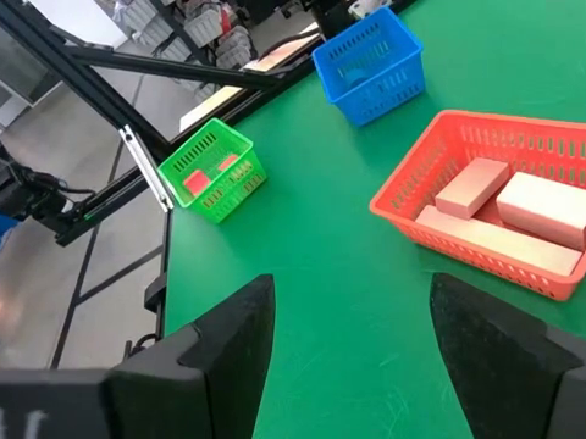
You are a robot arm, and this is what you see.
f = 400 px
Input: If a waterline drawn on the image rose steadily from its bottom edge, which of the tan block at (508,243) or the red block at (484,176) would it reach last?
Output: the red block
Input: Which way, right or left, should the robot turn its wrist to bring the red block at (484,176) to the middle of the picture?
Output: right
